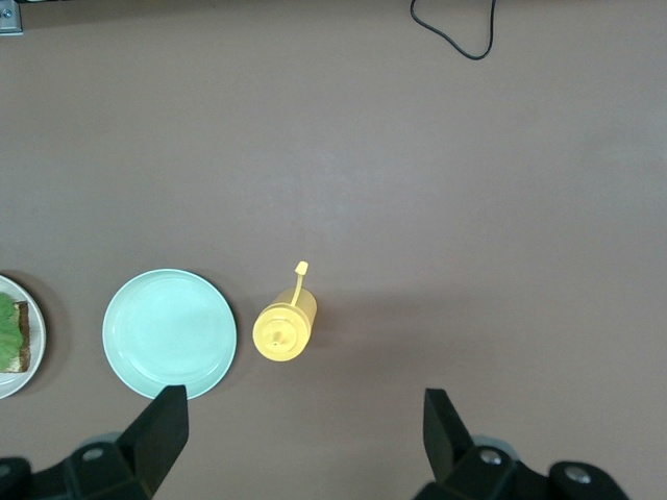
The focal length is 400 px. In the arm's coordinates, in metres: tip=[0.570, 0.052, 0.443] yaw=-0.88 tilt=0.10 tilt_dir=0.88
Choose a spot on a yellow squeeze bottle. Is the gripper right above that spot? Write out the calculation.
Yellow squeeze bottle: at (281, 332)
Going straight down, the gripper lands at: (331, 285)
Gap right in the image ≈ -0.051 m
Gap up in the image ≈ -0.033 m
Image right, in the arm's axes = (cos(yaw), sin(yaw)) = (cos(-0.88), sin(-0.88)) = (0.637, -0.771)
Image up, in the arm's axes = (-sin(yaw), cos(yaw)) = (0.771, 0.637)
Move = gap right * image right + gap up * image up = -0.051 * (0.637, -0.771) + (-0.033) * (0.771, 0.637) = (-0.058, 0.018) m
New position = tip + move = (0.570, 0.052) + (-0.058, 0.018) = (0.512, 0.070) m
Length of the move = sqrt((-0.058)^2 + 0.018^2) = 0.061 m
Lined up (within 0.02 m)? 0.061 >= 0.02, so no
